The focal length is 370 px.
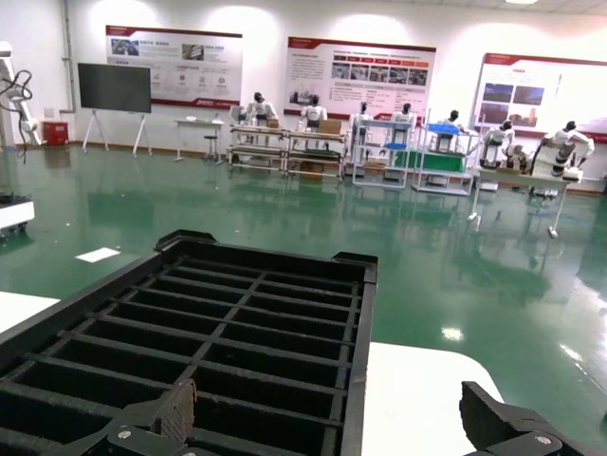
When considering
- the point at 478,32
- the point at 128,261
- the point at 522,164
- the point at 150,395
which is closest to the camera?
the point at 150,395

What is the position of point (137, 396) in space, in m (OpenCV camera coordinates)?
(-0.146, 0.145, 0.321)

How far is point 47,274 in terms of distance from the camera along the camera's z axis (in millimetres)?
2400

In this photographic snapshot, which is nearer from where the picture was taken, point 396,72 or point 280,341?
point 280,341

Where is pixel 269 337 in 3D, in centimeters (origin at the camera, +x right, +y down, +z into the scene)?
(-4.0, 12.0, 41.7)

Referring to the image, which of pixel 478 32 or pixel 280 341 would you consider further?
pixel 478 32

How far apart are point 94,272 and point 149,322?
2373 mm

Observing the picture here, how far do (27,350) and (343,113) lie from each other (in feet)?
29.617

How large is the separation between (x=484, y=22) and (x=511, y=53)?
36.53 inches

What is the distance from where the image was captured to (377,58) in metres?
8.464

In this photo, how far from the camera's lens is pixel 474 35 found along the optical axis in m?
8.199

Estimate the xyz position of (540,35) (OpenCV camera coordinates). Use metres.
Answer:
(5.179, -4.297, 8.108)

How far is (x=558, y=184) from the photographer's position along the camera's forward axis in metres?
4.396

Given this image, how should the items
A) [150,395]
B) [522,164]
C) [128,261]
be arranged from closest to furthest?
1. [150,395]
2. [128,261]
3. [522,164]

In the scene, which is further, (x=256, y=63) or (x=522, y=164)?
(x=256, y=63)

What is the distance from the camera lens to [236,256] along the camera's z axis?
59.2cm

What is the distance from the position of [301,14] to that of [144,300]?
9300 mm

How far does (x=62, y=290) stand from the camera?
7.235ft

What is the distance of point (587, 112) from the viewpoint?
826.2 cm

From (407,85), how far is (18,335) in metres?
9.298

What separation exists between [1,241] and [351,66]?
767.4cm

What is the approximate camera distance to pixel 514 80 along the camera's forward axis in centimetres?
834.0

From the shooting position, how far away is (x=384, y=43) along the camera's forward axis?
837.3 centimetres
